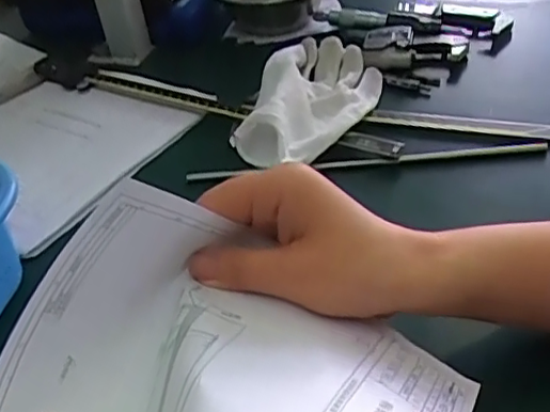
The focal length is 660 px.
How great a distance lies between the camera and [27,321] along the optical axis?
0.272 metres

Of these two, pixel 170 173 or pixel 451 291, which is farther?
pixel 170 173

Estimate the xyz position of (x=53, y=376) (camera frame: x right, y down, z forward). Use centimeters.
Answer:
(-9.3, 7.2, 28.2)

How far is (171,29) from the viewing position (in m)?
0.609

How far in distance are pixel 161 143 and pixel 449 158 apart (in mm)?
218

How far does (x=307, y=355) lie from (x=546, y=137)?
0.291 m

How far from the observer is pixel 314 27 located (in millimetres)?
610

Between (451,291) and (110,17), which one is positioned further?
(110,17)

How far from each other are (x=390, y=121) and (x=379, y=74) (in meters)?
0.059

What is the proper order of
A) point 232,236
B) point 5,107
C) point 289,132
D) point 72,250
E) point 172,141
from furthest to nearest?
point 5,107 → point 172,141 → point 289,132 → point 232,236 → point 72,250

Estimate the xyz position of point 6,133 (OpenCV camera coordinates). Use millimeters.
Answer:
(-221, -60, 556)

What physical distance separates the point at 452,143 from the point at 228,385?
0.295 m

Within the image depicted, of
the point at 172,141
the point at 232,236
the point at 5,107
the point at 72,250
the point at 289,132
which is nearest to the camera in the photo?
the point at 72,250

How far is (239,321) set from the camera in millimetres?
279

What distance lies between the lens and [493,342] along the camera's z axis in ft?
1.122

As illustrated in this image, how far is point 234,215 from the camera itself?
0.292m

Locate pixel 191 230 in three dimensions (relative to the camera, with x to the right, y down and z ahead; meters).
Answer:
(-0.036, 0.011, 0.291)

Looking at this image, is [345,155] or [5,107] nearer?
[345,155]

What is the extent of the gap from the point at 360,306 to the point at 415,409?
0.167 feet

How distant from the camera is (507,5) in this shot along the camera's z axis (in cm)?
59.1

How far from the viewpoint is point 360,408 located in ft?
0.785

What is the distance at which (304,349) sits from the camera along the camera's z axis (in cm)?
26.4

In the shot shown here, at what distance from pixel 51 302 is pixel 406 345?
0.155 m
